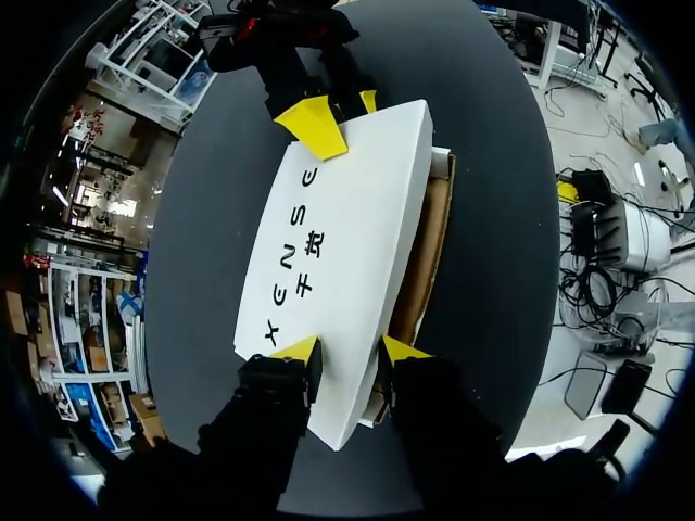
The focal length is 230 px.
Report the depth value at pixel <478, 143>. (in inches) Number only. Answer: 6.3
Is pixel <307, 124> at a shallower depth than pixel <192, 239>? Write 1 for yes and 0 for no. Answer: 1
Has pixel <192, 105> got more than 200 in of space between it and the camera? Write 1 for yes and 0 for no. Answer: 0
How far is pixel <464, 221> away from pixel <192, 239> in inches? Number only. Answer: 14.2
Give me the range from the camera to pixel <303, 342>. (in inches) Number only. Answer: 4.0
